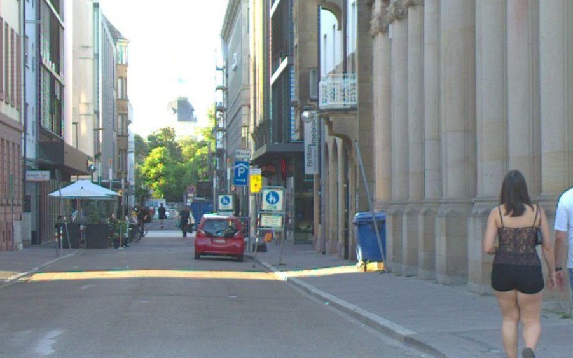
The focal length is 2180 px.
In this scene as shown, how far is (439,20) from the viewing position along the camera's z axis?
150 ft

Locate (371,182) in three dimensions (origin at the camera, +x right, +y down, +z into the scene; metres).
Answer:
(2.42, 0.09, 62.12)

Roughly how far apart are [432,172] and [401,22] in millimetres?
7491

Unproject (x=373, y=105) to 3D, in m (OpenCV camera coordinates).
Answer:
(2.39, -2.01, 59.88)

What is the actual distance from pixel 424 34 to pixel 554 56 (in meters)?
17.2

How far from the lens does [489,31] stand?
38.8 meters

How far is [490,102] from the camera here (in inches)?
1529

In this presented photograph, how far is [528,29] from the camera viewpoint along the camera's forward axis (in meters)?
34.4

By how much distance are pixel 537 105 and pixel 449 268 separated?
11.2 meters

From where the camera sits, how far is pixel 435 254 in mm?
45368

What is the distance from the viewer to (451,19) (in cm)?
4260

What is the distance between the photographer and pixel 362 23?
6535 centimetres

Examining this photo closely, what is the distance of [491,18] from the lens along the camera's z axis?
38.9 metres

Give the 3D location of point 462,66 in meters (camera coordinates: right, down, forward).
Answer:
(3.19, -2.03, 39.63)

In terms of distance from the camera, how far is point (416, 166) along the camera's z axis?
1916 inches
